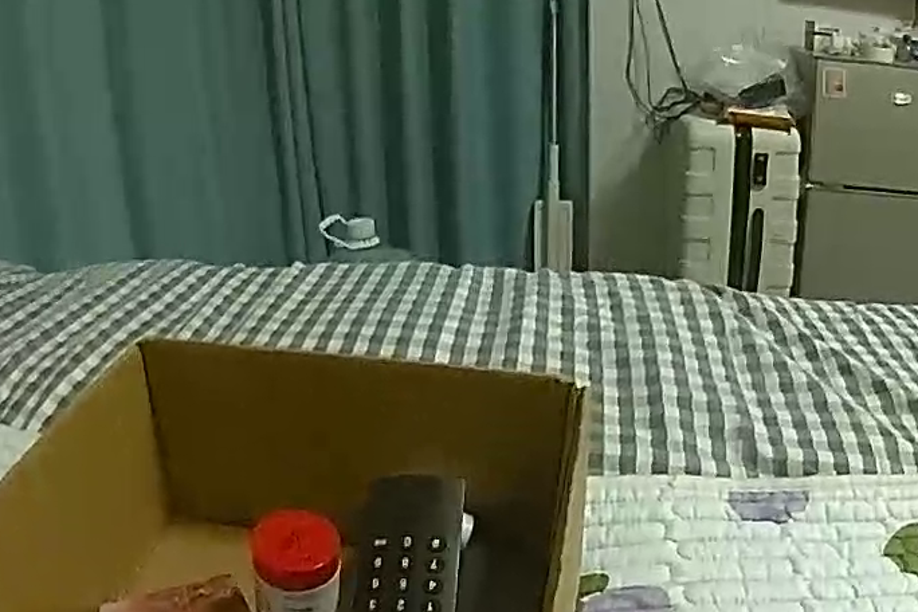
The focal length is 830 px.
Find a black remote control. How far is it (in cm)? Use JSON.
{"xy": [407, 589], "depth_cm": 32.4}
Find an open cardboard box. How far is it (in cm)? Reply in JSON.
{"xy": [66, 485], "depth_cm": 32.9}
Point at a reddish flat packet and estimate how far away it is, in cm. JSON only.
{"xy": [181, 609], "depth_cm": 34.4}
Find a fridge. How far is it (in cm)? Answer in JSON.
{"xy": [886, 176], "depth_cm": 175.9}
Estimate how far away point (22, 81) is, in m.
1.26
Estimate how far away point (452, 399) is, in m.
0.38
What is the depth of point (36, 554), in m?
0.30
